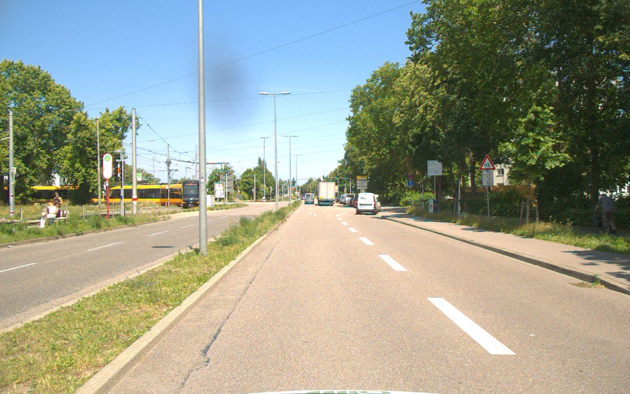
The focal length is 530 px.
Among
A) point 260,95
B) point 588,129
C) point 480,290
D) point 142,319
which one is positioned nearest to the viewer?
point 142,319

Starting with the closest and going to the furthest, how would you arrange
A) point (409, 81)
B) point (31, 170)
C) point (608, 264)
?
point (608, 264)
point (409, 81)
point (31, 170)

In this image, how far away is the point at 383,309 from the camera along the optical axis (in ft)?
24.2

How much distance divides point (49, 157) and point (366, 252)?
74.0 metres

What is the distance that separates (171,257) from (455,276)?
7218 mm

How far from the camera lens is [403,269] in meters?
11.4

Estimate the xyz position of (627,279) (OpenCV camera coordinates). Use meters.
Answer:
(5.66, 1.50, 9.75)

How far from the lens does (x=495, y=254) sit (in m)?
14.6

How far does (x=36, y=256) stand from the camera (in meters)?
15.3

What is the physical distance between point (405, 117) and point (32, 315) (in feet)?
181

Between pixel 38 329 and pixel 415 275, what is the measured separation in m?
6.92

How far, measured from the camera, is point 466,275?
34.6ft

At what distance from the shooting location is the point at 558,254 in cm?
1345

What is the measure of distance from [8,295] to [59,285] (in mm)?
1030

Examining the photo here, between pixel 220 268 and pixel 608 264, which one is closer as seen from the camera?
pixel 220 268

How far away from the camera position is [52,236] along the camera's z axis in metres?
21.2

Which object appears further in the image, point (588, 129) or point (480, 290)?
point (588, 129)

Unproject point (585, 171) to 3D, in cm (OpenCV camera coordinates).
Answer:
(1426, -113, 2849)

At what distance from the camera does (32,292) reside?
8896mm

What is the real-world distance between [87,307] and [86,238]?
1709 centimetres

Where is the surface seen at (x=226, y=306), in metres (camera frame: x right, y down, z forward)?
(-1.31, 1.49, 7.39)

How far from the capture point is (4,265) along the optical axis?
13.1 meters

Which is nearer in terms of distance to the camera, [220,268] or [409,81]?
[220,268]
